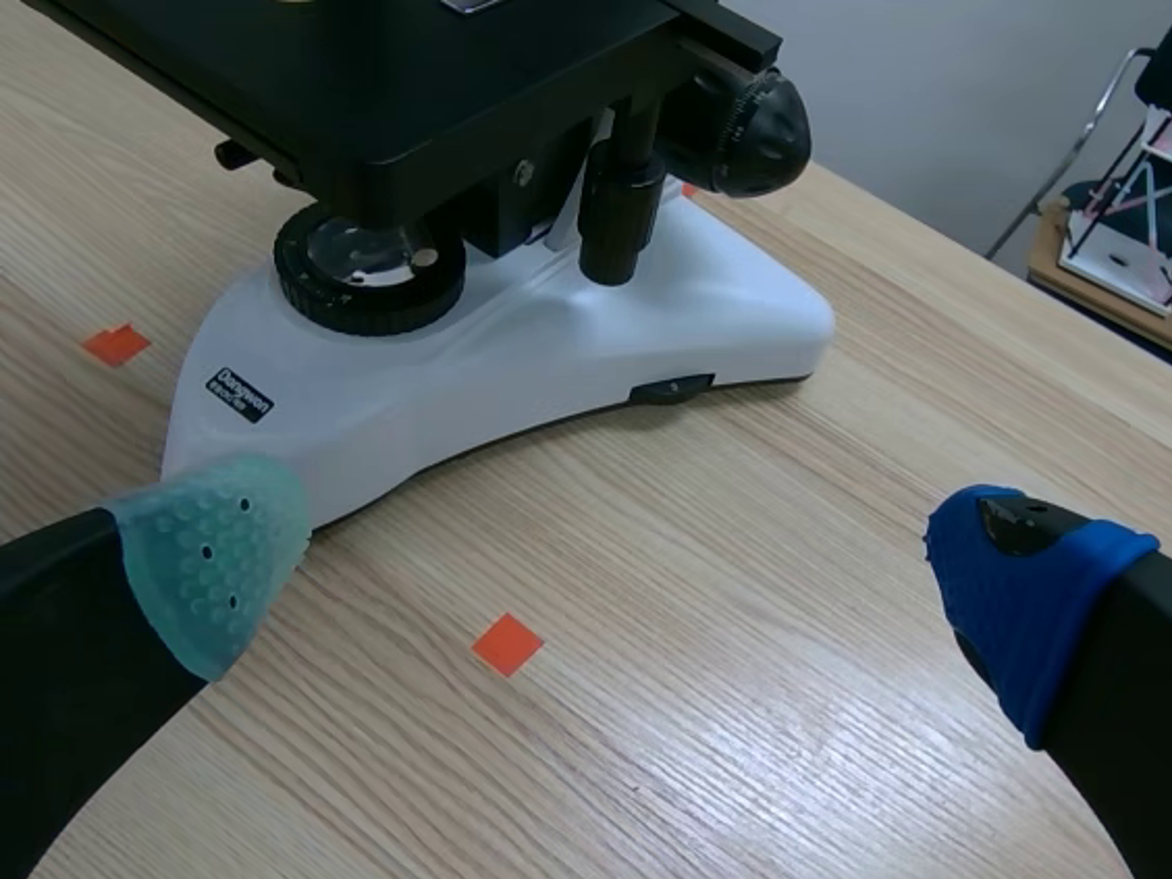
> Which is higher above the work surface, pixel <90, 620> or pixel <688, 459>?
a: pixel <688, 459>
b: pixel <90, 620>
b
